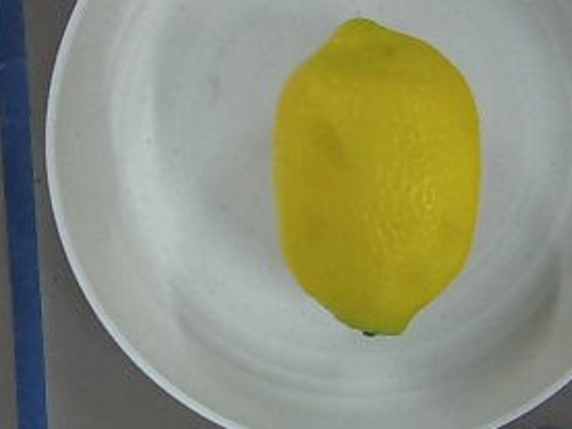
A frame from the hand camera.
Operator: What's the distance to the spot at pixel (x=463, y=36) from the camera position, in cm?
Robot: 31.8
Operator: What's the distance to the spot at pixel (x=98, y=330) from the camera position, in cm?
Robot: 33.1
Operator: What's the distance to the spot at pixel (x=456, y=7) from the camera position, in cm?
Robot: 31.7
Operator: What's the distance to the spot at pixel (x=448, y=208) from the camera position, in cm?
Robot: 26.7
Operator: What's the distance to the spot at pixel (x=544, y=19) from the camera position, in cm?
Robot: 31.6
